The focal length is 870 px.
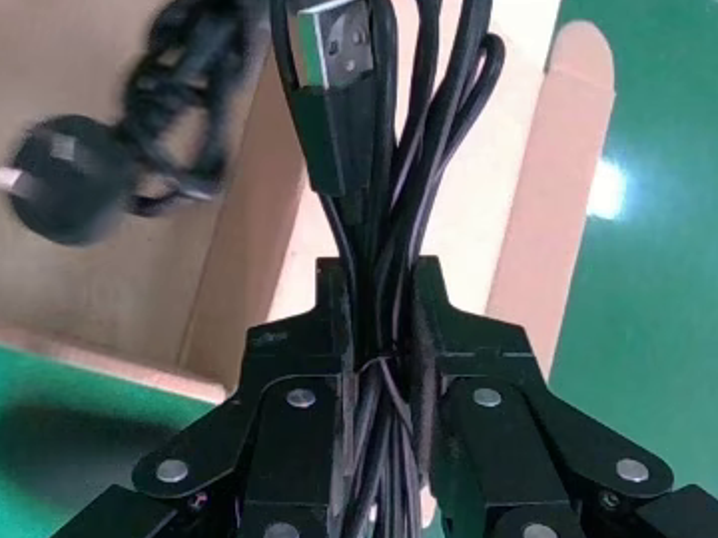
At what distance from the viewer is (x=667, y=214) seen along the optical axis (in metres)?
0.56

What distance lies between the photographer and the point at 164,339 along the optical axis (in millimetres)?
372

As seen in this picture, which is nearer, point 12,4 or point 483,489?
point 483,489

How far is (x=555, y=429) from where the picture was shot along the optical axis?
109mm

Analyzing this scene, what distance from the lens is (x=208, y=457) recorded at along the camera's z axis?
10.4 cm

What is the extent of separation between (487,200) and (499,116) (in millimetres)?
47

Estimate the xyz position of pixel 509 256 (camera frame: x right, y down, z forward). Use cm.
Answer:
(8.3, -0.7, 48.8)

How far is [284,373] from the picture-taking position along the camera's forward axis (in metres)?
0.12

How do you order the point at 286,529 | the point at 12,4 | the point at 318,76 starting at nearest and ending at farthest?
the point at 286,529 < the point at 318,76 < the point at 12,4

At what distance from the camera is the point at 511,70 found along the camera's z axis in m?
0.49

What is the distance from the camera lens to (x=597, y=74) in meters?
0.52

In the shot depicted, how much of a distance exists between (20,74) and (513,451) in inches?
11.79

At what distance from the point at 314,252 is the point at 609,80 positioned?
0.860ft

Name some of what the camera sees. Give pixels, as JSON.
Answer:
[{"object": "plug", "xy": [64, 184]}]

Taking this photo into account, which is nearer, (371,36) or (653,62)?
(371,36)

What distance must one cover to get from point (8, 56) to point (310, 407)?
0.28 metres

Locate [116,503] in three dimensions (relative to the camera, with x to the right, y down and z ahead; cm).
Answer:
(-2.7, 2.6, 9.4)

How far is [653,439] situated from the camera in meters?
0.56
